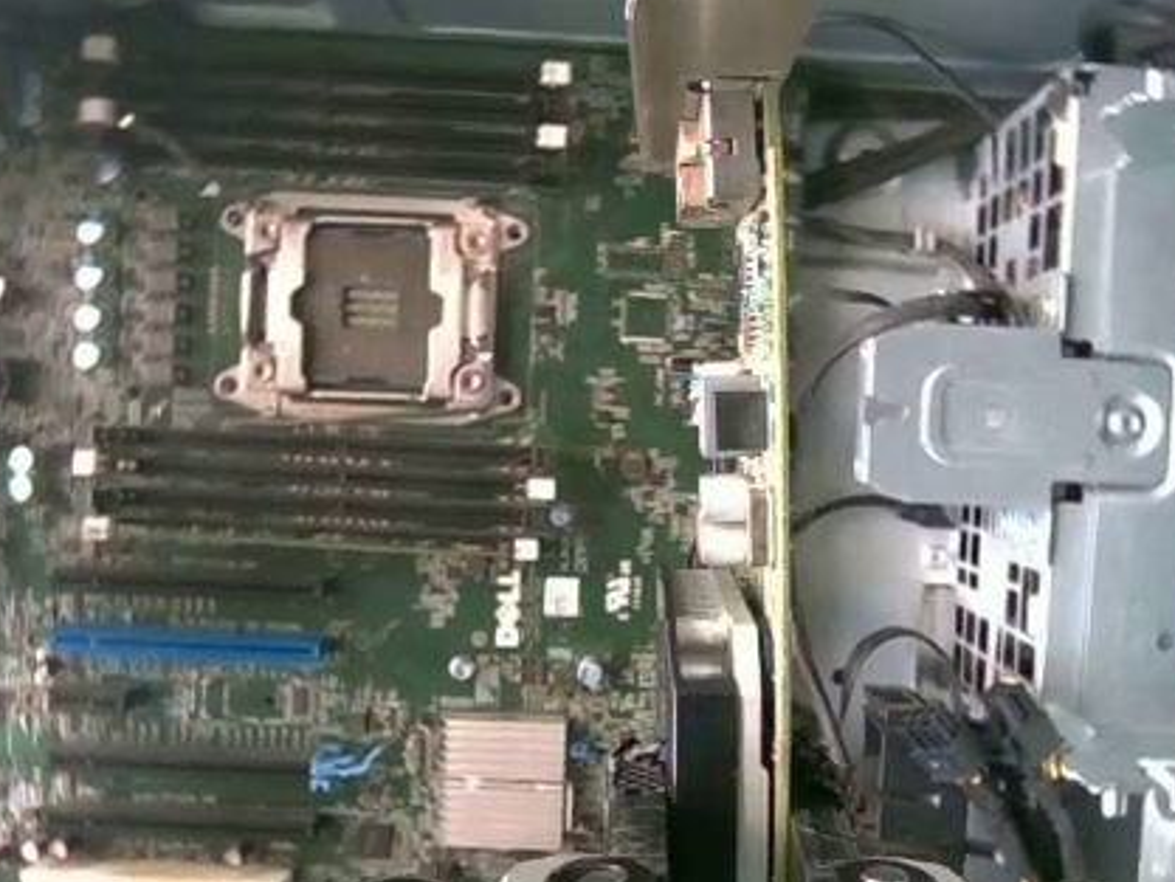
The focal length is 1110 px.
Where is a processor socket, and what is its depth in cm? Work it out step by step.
Position in the image: (373, 294)
Opposite edges: (240, 303), (497, 312)
Span in pixels = sqrt((497 - 240)^2 + (312 - 303)^2) = 257 px
Real span ≈ 8.5 cm
Depth = focal length * real span / span in pixels = 1110 * 8.5 / 257 = 36.7 cm
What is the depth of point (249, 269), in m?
0.370
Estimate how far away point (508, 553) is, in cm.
37.6
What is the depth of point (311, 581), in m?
0.369
